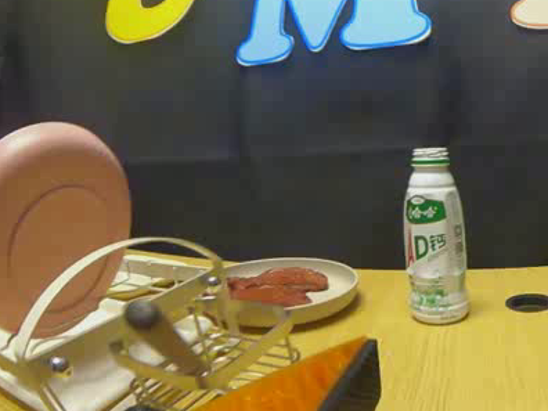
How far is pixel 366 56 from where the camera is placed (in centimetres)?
67.9

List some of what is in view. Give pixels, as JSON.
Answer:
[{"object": "small wire basket", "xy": [206, 346]}, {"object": "cream plate", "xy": [339, 288]}, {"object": "pink plate", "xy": [38, 226]}]

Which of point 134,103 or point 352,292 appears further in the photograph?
point 134,103

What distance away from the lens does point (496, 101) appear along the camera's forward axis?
1.968 feet

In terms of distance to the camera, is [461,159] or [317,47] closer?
[461,159]

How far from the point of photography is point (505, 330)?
0.357 meters

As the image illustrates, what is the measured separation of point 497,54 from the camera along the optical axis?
0.590m

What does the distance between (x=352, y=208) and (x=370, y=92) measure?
0.694 ft

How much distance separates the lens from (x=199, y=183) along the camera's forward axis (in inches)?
32.95

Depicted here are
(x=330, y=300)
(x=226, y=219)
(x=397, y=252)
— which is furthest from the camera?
(x=226, y=219)

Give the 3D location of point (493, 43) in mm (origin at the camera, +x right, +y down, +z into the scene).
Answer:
(317, -287, 590)

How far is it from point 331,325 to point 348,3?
571 millimetres

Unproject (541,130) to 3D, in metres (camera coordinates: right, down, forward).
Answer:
(0.391, -0.128, 0.576)

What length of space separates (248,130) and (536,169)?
1.582 ft

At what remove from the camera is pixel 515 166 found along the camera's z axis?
1.970 ft

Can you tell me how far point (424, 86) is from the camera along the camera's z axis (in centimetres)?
64.4

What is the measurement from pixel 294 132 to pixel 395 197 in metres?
0.207

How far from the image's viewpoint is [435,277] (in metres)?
0.417
